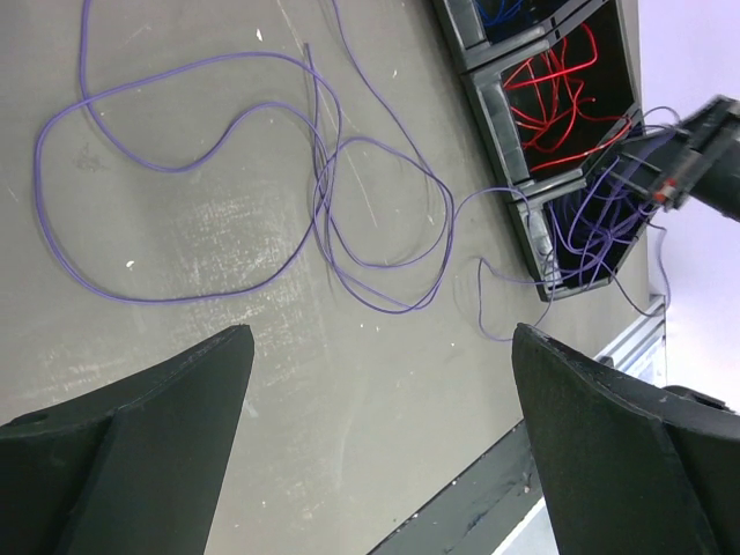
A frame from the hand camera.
- From where the camera is, is pixel (716, 324) the more distant one compared to pixel (433, 223)?
- yes
- I'd like the distance from the camera to pixel (349, 534).
- about 0.363 m
- Measure the straight-line distance from pixel (349, 534) to pixel (271, 241).
- about 0.246 m
- How far back from the lens is pixel (97, 153)?
- about 0.232 m
- Compute the depth of pixel (12, 302) in camera coordinates.
- about 0.215 m
- depth from camera for pixel (97, 456)
- about 0.071 m
- What's the range from the camera to pixel (271, 241)?
- about 0.299 m
- Pixel (716, 324) and pixel (97, 456): distance?
- about 0.869 m
